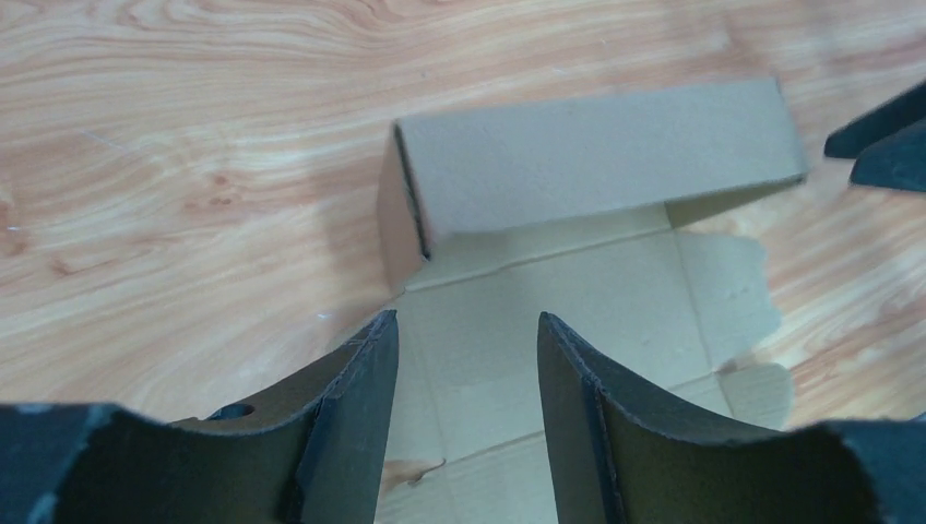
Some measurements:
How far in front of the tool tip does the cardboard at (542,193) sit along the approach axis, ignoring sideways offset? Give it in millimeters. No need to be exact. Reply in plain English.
46 millimetres from the fingertips.
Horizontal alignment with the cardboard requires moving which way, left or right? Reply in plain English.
The answer is right.
